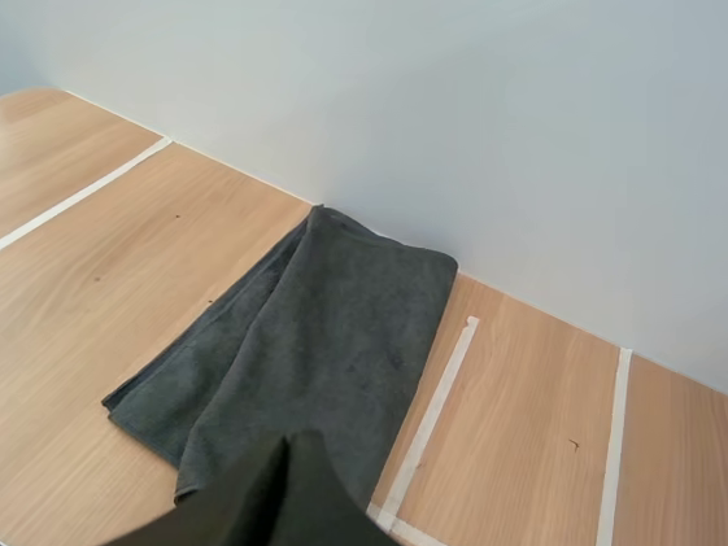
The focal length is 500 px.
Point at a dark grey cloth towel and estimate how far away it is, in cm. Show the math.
Location: (317, 343)
Endpoints: (189, 328), (404, 415)
Span in the image = √((404 − 189)² + (415 − 328)²) = 232 px
True span ≈ 20.9 cm
Depth = focal length × true span / span in the image = 500 × 20.9 / 232 = 45.0 cm
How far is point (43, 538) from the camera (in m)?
0.333
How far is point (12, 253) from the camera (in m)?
0.484
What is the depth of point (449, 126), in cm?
47.8
